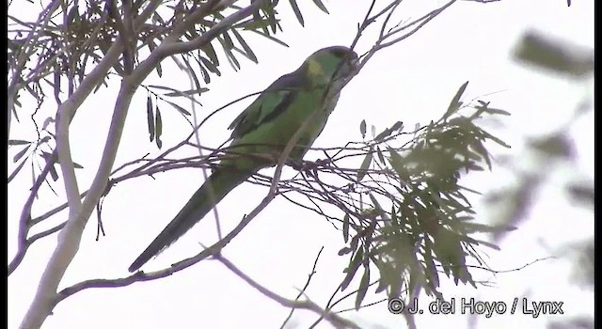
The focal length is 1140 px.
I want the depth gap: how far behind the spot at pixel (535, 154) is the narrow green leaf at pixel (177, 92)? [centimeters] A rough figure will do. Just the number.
53

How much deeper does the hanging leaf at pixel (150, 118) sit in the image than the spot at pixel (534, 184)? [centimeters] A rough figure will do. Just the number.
61

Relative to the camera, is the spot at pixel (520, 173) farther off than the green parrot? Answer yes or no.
no

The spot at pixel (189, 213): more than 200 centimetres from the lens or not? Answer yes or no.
no

